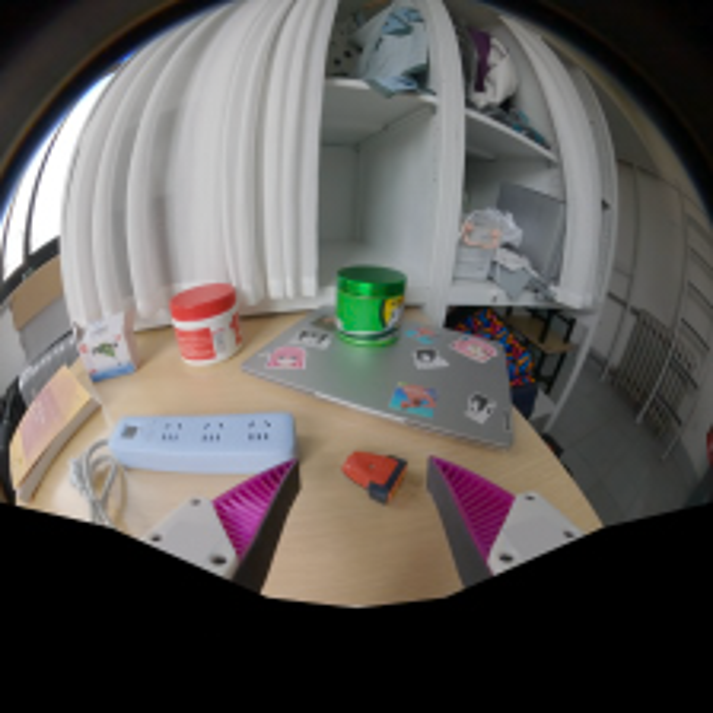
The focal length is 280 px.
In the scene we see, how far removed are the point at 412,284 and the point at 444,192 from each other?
197 mm

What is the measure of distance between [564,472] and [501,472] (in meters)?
0.079

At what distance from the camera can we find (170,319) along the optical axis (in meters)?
0.399

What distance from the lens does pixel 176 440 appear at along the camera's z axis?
0.187 meters

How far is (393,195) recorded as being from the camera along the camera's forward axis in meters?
0.649

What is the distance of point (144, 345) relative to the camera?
1.213 feet

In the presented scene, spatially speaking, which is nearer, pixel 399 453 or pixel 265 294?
pixel 399 453

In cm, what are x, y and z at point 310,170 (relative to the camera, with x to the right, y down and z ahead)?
(-6.6, -26.3, 32.7)

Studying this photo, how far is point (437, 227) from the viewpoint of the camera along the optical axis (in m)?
0.464

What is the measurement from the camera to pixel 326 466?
221 millimetres

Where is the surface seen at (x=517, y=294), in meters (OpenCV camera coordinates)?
(0.355, -0.136, 0.534)

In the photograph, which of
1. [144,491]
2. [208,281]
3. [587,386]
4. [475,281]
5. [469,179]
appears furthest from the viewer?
[587,386]

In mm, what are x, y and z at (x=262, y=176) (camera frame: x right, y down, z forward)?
(-132, -250, 313)

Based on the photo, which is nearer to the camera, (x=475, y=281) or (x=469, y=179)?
(x=475, y=281)

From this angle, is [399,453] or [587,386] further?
[587,386]

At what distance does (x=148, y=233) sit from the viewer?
294mm

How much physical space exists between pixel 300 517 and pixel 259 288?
0.318 metres

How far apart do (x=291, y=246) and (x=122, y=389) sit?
319 mm

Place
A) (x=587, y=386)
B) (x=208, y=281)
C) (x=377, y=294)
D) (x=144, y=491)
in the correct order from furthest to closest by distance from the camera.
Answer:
(x=587, y=386)
(x=208, y=281)
(x=377, y=294)
(x=144, y=491)

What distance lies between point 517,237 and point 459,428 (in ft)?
1.792

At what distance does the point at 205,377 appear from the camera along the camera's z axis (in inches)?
12.31

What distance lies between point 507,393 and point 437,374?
0.087 metres

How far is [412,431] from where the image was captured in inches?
10.16
